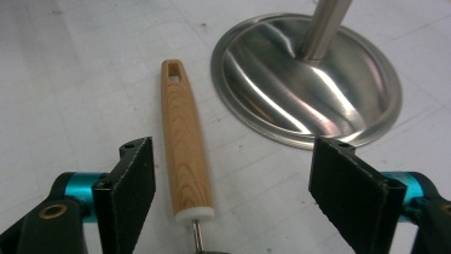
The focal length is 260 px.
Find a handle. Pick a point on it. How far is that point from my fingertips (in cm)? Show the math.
Where the fingertips would meet: at (226, 160), depth ~ 11.2 cm
Handle: at (186, 165), depth ~ 14.3 cm
Ahead = object depth - fingertip depth = 14.3 - 11.2 = 3.1 cm
Right of the fingertips ~ -1.9 cm
Down from the fingertips ~ 0.4 cm
Straight-line distance = sqrt(ahead**2 + right**2 + down**2) = sqrt(3.1**2 + (-1.9)**2 + 0.4**2) = 3.7 cm
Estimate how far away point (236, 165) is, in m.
0.165
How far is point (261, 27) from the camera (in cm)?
23.0
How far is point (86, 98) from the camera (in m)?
0.190
